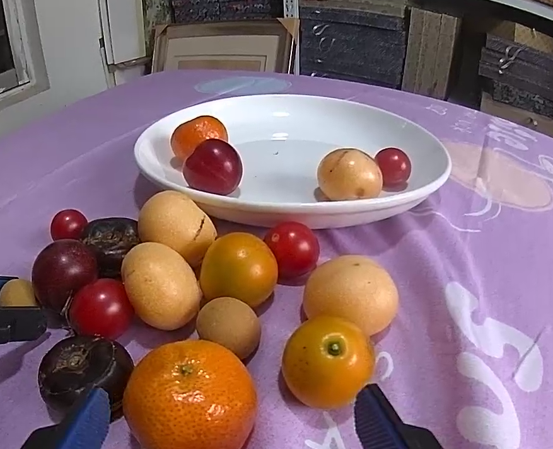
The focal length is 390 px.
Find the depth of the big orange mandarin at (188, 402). 11.1 centimetres
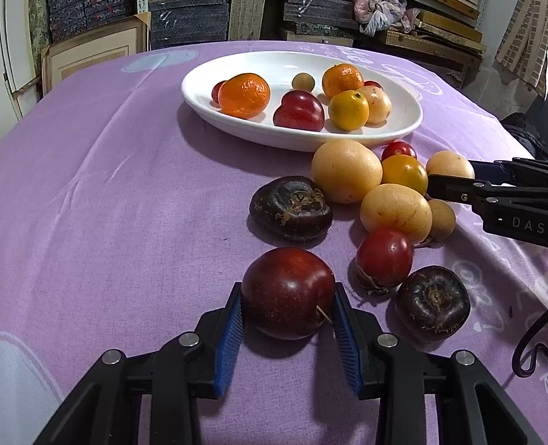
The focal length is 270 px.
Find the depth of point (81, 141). 22.9 centimetres
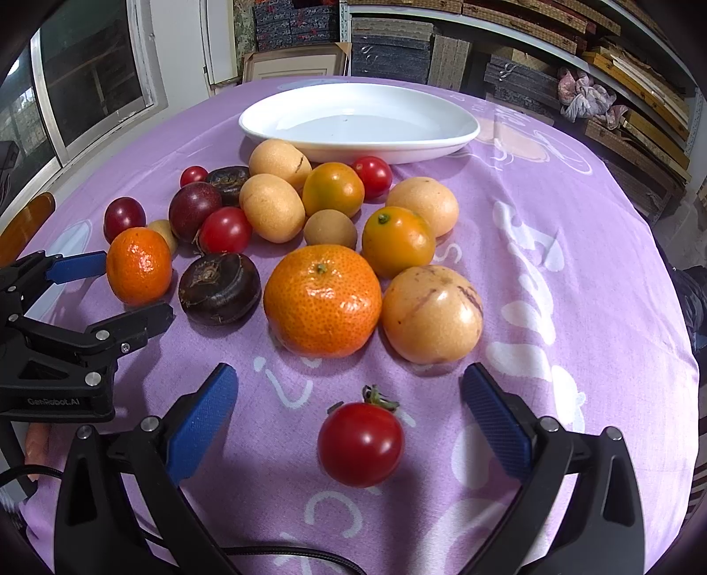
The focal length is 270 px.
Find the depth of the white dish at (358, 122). 27.4 centimetres
